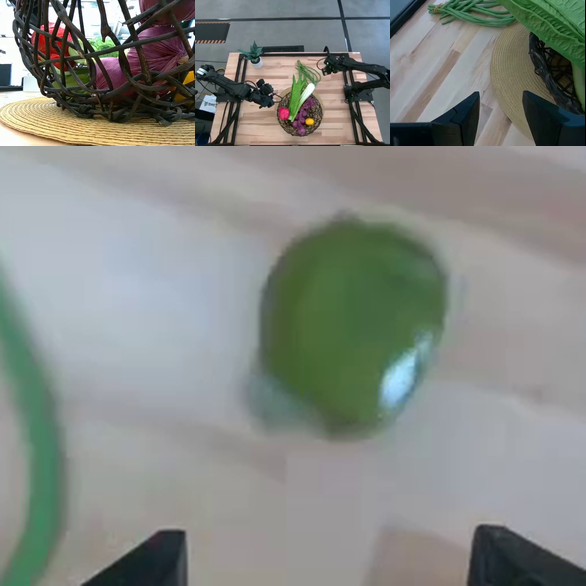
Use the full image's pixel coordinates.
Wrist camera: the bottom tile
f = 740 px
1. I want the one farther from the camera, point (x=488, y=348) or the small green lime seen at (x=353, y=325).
point (x=488, y=348)
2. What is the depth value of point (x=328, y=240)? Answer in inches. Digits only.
7.5
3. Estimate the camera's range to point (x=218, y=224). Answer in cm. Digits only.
21.5
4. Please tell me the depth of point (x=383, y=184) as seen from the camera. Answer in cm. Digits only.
21.9
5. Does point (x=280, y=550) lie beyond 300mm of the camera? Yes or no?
no
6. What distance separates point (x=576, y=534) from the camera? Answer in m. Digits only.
0.211
